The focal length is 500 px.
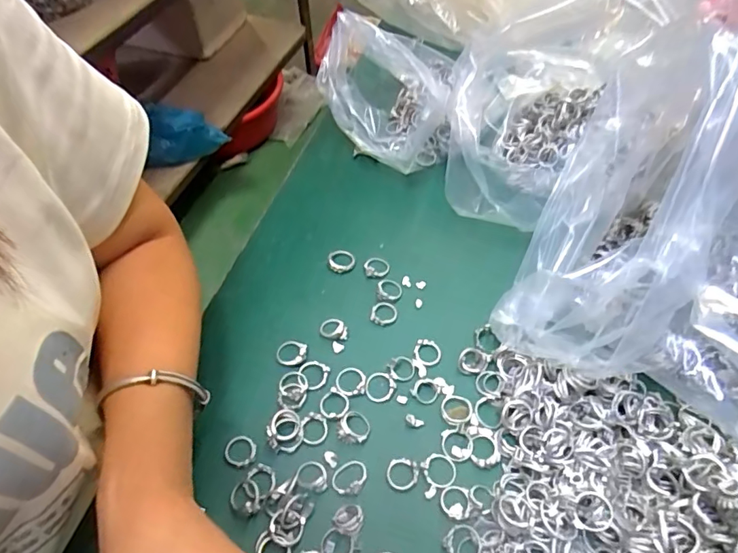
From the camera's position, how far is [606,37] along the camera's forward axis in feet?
1.867

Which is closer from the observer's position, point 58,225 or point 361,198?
point 58,225

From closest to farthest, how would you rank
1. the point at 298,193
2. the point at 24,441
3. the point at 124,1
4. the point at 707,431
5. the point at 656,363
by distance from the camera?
the point at 24,441, the point at 707,431, the point at 656,363, the point at 298,193, the point at 124,1

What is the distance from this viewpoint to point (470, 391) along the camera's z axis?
36.3 cm

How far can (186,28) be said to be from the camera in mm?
1450

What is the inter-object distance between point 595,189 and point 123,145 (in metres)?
0.325

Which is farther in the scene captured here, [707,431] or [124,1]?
[124,1]

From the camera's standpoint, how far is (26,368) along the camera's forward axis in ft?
0.665

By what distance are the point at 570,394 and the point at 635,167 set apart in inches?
7.21

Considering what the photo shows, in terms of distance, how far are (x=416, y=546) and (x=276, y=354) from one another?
16.1 centimetres

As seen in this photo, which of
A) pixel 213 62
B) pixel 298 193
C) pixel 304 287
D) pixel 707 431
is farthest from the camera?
pixel 213 62

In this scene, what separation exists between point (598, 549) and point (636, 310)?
14.0cm

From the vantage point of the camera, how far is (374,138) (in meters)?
0.472

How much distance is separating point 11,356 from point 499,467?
27.8 centimetres

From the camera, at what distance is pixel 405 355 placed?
15.00 inches

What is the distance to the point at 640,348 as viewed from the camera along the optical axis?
30.0cm

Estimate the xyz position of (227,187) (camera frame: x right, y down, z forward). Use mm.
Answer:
(-413, -258, 1465)

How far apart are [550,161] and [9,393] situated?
44.6 cm

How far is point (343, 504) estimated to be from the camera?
317 mm

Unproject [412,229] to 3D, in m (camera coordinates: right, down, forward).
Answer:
(0.039, -0.042, 0.450)

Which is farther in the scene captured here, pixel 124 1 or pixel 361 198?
pixel 124 1

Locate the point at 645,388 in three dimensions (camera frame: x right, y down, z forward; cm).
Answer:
(18.3, 7.4, 33.3)

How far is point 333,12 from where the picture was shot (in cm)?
187.0
